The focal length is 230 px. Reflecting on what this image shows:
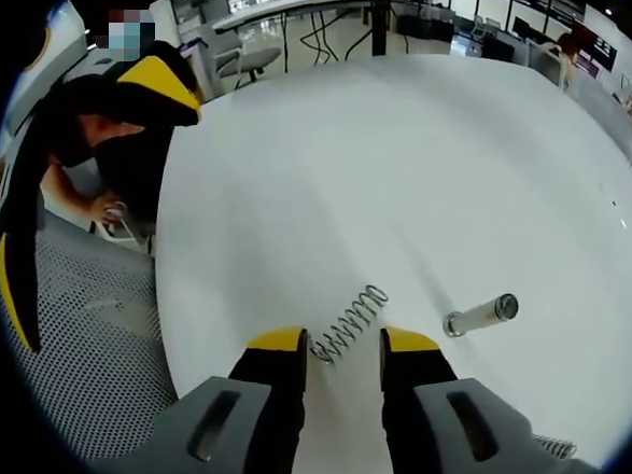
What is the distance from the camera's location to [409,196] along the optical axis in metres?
0.16

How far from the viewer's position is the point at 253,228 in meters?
0.17

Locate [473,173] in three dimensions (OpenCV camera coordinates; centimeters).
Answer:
(14.1, -5.7, 16.6)

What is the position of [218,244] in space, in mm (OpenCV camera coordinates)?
(-77, 6, 169)

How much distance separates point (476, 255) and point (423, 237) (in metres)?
0.04

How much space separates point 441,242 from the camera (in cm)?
14.1

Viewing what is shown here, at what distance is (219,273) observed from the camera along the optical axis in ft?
0.51

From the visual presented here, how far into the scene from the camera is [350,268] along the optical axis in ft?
0.47

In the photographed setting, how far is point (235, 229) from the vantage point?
0.567 feet

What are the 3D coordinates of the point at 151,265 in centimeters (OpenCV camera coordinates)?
(-15.7, 2.7, 17.4)

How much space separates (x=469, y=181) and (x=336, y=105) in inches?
6.98

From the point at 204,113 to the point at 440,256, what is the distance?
0.38 meters

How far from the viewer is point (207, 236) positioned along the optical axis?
175 mm

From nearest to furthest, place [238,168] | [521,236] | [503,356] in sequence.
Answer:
[503,356] < [521,236] < [238,168]

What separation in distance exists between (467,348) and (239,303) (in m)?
0.15

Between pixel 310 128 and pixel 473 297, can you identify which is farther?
pixel 310 128

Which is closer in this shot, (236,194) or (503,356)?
(503,356)

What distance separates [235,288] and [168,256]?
80 millimetres

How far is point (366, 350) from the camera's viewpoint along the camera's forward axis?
4.61 inches

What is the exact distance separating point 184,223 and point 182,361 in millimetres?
120

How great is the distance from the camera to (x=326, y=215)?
166 mm

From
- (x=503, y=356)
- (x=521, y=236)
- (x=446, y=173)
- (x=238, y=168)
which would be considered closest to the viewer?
(x=503, y=356)
